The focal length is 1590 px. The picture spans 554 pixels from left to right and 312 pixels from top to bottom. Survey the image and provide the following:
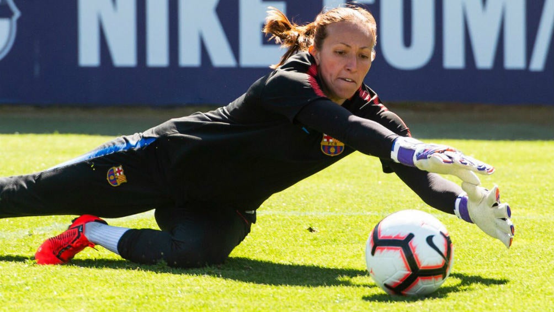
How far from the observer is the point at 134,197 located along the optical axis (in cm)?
942

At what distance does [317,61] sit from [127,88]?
634 inches

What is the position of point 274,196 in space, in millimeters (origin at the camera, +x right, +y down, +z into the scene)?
(-21, 349, 13602)

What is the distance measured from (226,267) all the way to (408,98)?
51.4 feet

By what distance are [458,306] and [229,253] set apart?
7.67 feet

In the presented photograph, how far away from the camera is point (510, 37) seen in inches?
933

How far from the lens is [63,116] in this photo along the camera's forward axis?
2570cm

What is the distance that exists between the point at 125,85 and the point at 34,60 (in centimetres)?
147

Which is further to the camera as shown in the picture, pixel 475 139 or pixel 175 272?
pixel 475 139

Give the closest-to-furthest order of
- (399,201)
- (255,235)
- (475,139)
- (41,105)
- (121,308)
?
(121,308), (255,235), (399,201), (475,139), (41,105)

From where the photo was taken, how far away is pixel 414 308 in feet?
22.9

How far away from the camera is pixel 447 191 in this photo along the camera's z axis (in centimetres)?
861

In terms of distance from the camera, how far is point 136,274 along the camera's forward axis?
27.1ft

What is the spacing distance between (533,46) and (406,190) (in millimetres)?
10010

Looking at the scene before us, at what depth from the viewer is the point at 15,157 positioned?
17.3 m

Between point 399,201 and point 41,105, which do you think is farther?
point 41,105

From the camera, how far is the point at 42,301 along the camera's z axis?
23.8 feet

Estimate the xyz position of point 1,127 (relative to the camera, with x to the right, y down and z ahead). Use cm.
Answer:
(-407, -42, 2353)

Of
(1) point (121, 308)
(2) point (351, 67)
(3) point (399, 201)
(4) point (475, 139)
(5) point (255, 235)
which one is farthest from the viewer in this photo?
(4) point (475, 139)

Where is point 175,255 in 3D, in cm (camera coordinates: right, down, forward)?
(-55, 54, 868)

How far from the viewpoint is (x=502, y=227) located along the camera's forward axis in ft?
26.5

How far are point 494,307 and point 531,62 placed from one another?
17.0 m
